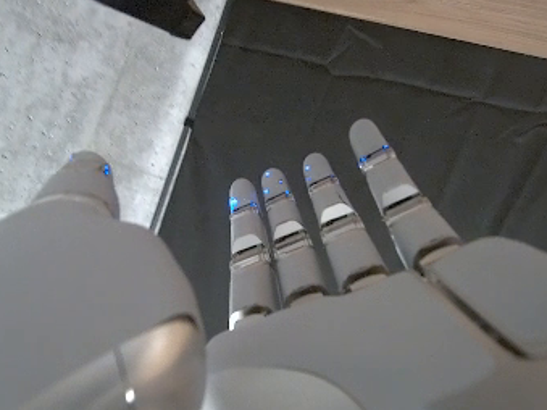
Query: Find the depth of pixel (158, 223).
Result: 40.8 in, roughly.
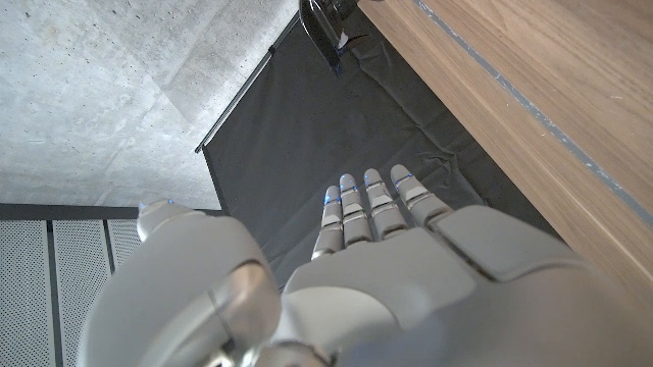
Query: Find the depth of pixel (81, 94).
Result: 31.3 in, roughly.
